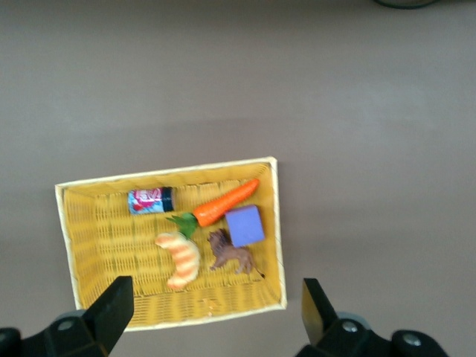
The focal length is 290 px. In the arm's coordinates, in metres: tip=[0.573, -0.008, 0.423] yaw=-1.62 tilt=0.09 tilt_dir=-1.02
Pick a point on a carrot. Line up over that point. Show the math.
Carrot: pixel (207, 213)
Spot straight below the gripper: (217, 196)
Gap right in the picture ~ -0.020 m
Gap up in the picture ~ -0.028 m
Picture right, in the arm's axes = (cos(yaw), sin(yaw)) = (cos(-1.62), sin(-1.62)) = (-0.049, -0.999)
Picture up, in the arm's axes = (-sin(yaw), cos(yaw)) = (0.999, -0.049)
Move = gap right * picture right + gap up * picture up = -0.020 * (-0.049, -0.999) + (-0.028) * (0.999, -0.049) = (-0.027, 0.021) m
Goal = tip + move = (0.573, -0.008) + (-0.027, 0.021) = (0.546, 0.013) m
Length of the move = sqrt((-0.027)**2 + 0.021**2) = 0.034 m
Lined up before moving (within 0.02 m)? 0.034 >= 0.02, so no
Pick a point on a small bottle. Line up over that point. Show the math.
Small bottle: pixel (156, 200)
Spot straight below the gripper: (217, 196)
Gap right in the picture ~ -0.110 m
Gap up in the picture ~ 0.001 m
Picture right, in the arm's axes = (cos(yaw), sin(yaw)) = (cos(-1.62), sin(-1.62)) = (-0.049, -0.999)
Picture up, in the arm's axes = (-sin(yaw), cos(yaw)) = (0.999, -0.049)
Move = gap right * picture right + gap up * picture up = -0.110 * (-0.049, -0.999) + 0.001 * (0.999, -0.049) = (0.006, 0.110) m
Goal = tip + move = (0.573, -0.008) + (0.006, 0.110) = (0.579, 0.102) m
Length of the move = sqrt(0.006**2 + 0.110**2) = 0.110 m
Lined up before moving (within 0.02 m)? 0.110 >= 0.02, so no
